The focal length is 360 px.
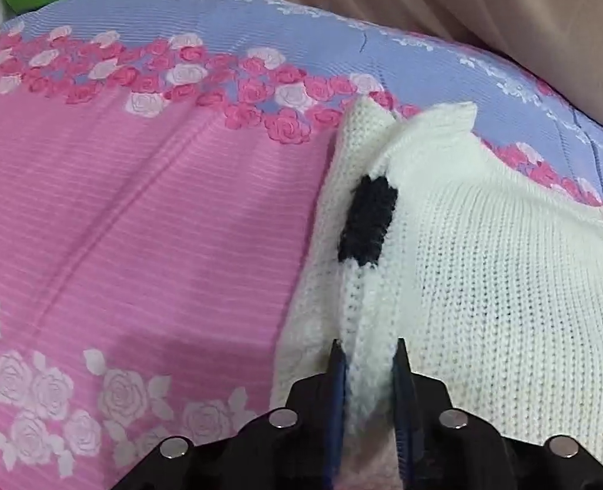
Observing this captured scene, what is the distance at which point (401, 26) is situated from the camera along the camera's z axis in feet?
1.532

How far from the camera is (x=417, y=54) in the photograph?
0.363m

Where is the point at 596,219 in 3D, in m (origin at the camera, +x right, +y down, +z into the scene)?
(0.282, -0.029, 0.266)

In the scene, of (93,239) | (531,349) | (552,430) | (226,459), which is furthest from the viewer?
(93,239)

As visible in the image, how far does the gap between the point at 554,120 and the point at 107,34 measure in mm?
559

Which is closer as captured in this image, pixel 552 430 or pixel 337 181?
pixel 552 430

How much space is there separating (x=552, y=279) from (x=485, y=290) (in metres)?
0.053

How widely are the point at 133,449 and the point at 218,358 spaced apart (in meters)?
0.057

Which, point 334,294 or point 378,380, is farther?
point 334,294

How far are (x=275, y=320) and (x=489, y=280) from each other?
0.106 m

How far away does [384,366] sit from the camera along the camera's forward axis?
118 millimetres

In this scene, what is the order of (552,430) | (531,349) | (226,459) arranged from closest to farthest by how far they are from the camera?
(226,459) → (552,430) → (531,349)

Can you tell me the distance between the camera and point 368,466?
10.4cm

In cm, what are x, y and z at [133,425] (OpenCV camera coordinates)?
(-7.4, 7.3, 12.7)

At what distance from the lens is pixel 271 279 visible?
0.593 ft

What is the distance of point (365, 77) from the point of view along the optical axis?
0.322 meters

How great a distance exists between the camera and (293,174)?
228mm

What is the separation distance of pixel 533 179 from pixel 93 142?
0.377m

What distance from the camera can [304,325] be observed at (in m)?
0.144

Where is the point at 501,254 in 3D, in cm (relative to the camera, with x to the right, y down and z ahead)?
(10.6, 0.4, 17.2)

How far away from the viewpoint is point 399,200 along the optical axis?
0.569 feet

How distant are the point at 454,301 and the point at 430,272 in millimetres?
17

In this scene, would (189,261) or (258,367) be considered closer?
(258,367)
